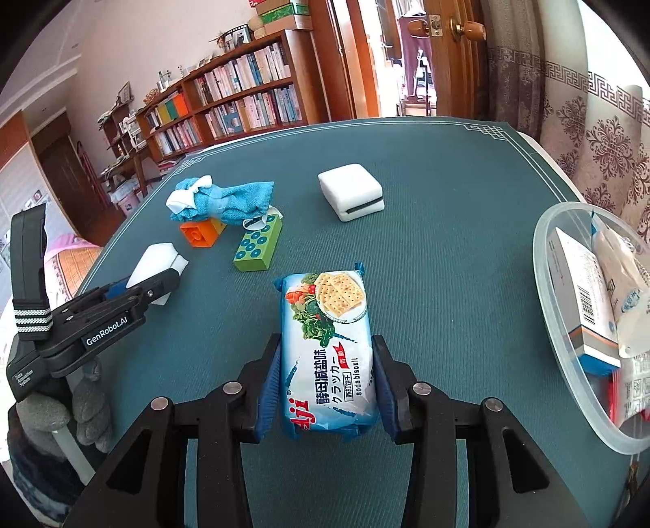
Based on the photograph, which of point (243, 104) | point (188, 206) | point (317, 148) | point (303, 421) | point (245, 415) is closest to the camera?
point (245, 415)

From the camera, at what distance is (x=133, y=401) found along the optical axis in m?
0.148

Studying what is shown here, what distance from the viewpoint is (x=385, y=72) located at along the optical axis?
1.972 metres

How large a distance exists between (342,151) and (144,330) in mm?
339

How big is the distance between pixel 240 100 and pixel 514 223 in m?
1.485

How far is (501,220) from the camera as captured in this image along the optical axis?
191 millimetres

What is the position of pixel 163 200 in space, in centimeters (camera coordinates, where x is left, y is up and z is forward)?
(31.3, 14.4, 39.3)

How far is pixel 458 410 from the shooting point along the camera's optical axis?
6.8 cm

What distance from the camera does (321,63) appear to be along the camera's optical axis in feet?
3.108

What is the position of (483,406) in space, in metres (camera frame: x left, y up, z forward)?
(-0.053, -0.044, 0.063)

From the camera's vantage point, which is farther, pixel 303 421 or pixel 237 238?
pixel 237 238

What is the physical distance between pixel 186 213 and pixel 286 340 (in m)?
0.165

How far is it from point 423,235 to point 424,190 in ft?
0.233

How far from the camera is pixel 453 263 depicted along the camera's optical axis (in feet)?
0.572

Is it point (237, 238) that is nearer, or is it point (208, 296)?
point (208, 296)

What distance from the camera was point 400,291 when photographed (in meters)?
0.170

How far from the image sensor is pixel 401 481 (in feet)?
0.306
